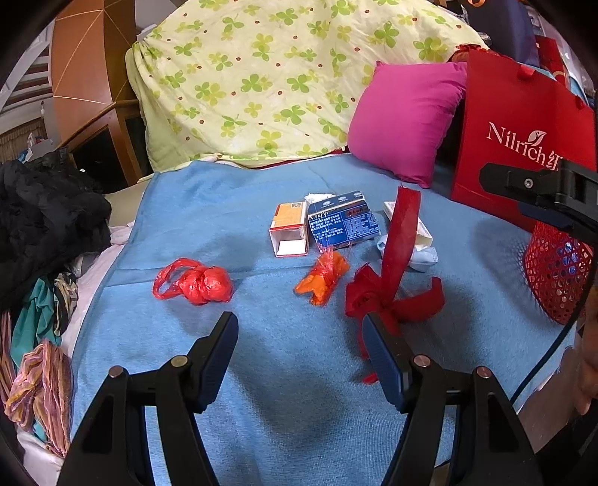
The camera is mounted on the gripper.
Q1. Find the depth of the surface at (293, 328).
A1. 23.8 cm.

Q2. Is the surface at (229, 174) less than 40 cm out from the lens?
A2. Nope.

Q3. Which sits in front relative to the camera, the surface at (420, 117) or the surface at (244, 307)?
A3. The surface at (244, 307).

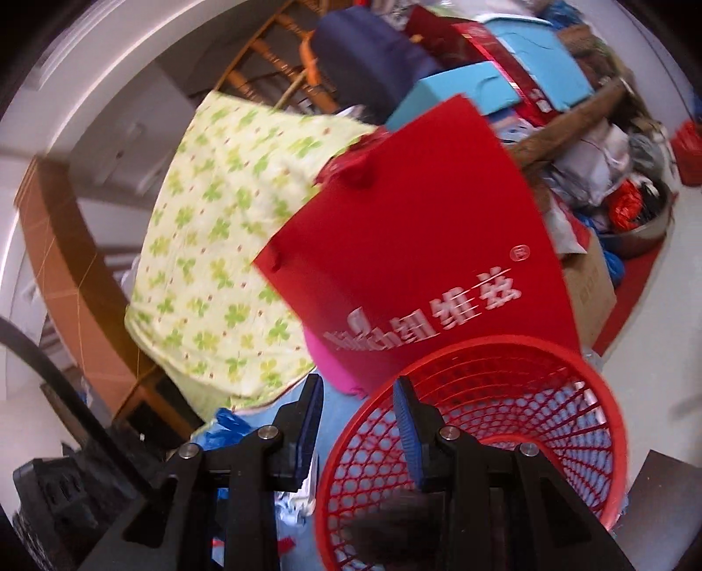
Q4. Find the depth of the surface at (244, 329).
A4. 110.4 cm.

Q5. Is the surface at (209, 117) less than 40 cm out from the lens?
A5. Nope.

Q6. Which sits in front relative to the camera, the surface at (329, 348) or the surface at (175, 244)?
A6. The surface at (329, 348).

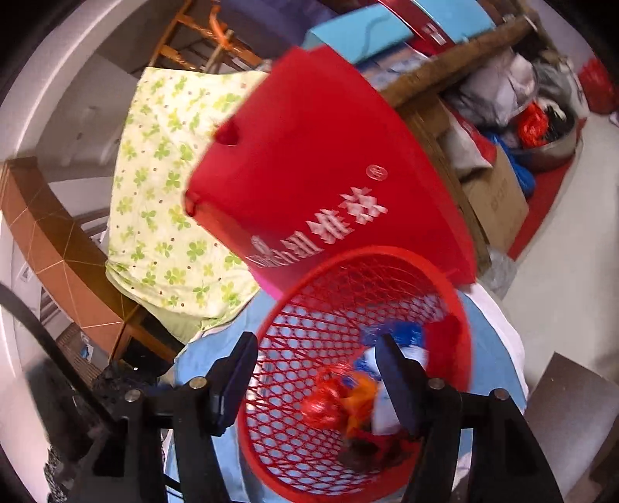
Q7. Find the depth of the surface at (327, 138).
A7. 18.0 cm.

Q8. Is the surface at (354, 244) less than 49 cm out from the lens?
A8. Yep.

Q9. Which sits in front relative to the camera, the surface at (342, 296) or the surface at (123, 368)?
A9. The surface at (342, 296).

